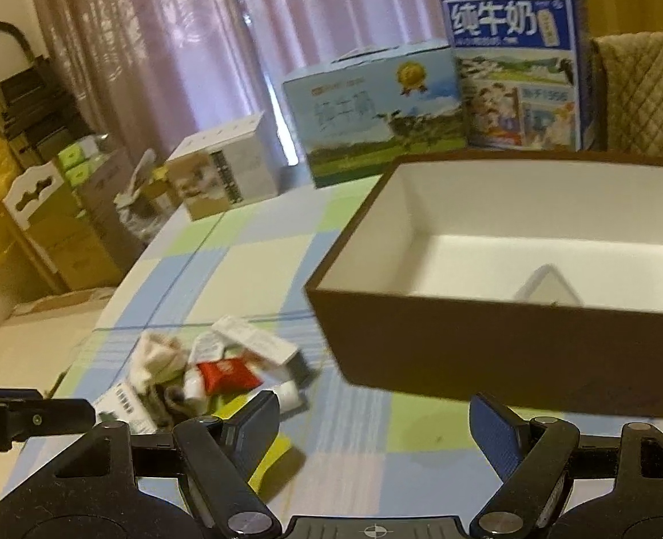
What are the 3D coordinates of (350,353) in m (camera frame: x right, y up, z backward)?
(0.016, -0.071, -0.355)

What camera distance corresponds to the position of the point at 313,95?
0.641 meters

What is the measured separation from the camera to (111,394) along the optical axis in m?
0.426

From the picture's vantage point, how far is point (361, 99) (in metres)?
0.641

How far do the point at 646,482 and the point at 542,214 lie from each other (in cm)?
44.6

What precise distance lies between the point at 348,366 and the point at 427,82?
1.541ft

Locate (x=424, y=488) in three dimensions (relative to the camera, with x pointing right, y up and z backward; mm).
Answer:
(67, -163, -285)

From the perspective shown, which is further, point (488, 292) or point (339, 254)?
point (488, 292)

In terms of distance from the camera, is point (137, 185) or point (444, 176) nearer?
point (444, 176)

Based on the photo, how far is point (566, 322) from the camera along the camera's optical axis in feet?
0.780

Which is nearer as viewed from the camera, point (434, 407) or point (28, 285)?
point (434, 407)

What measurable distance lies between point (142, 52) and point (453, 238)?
5.445ft

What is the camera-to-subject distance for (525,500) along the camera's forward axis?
0.057m

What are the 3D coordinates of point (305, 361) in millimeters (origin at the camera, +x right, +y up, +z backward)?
(-25, -88, -403)

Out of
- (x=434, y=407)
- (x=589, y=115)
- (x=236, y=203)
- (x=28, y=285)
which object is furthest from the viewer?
(x=28, y=285)

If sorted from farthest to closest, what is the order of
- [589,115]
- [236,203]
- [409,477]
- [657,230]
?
[236,203] → [589,115] → [657,230] → [409,477]

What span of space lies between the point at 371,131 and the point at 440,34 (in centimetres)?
94.2

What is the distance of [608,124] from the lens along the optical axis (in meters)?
0.613

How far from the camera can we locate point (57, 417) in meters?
0.170

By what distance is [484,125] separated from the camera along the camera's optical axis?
0.681 meters

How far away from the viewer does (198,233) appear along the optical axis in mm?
744

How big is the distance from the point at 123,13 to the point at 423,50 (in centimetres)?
152.0
